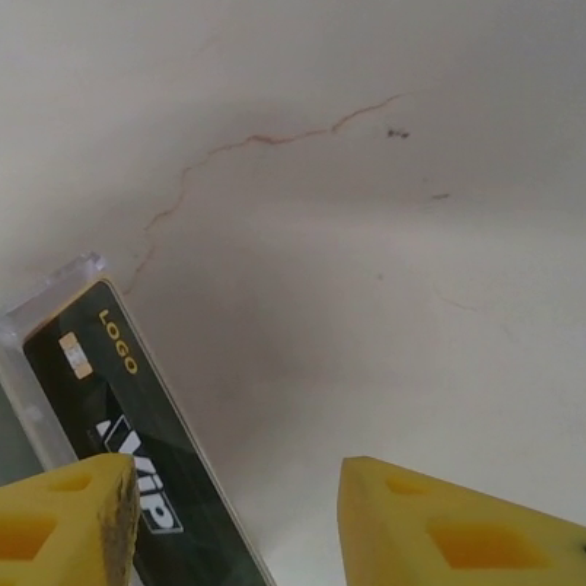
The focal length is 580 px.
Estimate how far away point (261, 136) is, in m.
0.18
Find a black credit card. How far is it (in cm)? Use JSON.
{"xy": [201, 576], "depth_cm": 12.5}
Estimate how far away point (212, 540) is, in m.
0.12
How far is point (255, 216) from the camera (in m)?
0.18
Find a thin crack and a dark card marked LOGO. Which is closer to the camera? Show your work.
Thin crack: pixel (260, 139), depth ≈ 18.4 cm
Dark card marked LOGO: pixel (118, 436), depth ≈ 12.8 cm
Depths: 12.8 < 18.4
Closer: dark card marked LOGO
